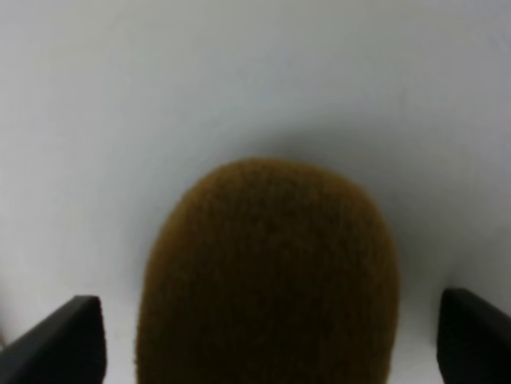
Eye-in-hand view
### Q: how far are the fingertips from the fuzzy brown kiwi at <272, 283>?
1.7 cm.

